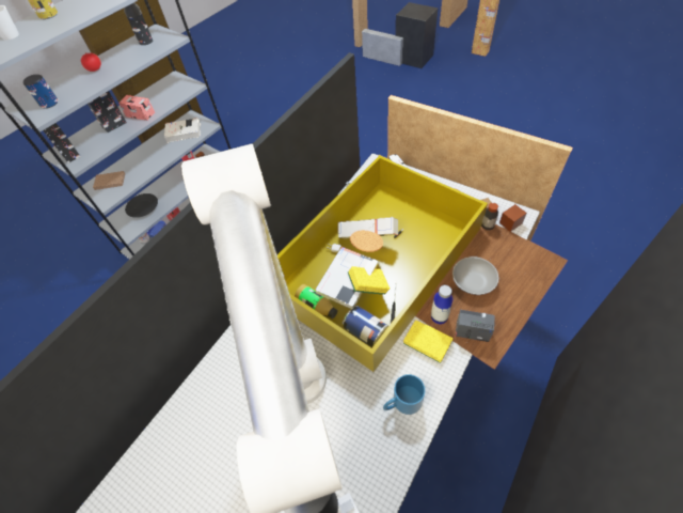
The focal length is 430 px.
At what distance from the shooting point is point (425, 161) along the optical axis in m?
1.745

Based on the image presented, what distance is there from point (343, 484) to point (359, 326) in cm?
37.6

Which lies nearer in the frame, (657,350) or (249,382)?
(249,382)

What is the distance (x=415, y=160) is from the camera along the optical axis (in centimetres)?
176.9

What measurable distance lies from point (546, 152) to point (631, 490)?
1.032m

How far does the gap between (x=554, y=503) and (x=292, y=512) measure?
844mm

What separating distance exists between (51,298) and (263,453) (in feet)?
7.971

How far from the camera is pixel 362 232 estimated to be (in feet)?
4.306

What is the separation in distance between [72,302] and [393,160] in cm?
197.2

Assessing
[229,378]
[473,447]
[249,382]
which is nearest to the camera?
[249,382]

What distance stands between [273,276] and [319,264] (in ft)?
2.441

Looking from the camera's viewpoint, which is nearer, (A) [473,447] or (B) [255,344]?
(B) [255,344]

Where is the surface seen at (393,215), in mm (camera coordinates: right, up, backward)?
(175, 139, -1465)

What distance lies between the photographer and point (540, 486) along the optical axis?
4.193 ft

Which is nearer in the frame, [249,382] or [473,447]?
[249,382]

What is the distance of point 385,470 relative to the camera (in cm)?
101.0

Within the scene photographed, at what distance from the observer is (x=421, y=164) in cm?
176.6

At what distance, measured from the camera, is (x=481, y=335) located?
3.781 feet

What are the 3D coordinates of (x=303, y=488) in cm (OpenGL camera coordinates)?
(-4.5, -27.4, -51.2)

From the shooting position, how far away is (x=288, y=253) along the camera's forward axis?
4.205 ft

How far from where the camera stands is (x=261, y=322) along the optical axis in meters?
0.577

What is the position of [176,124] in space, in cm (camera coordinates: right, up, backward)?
(-90.6, 72.4, -237.7)

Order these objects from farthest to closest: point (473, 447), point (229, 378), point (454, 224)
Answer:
point (473, 447) → point (454, 224) → point (229, 378)
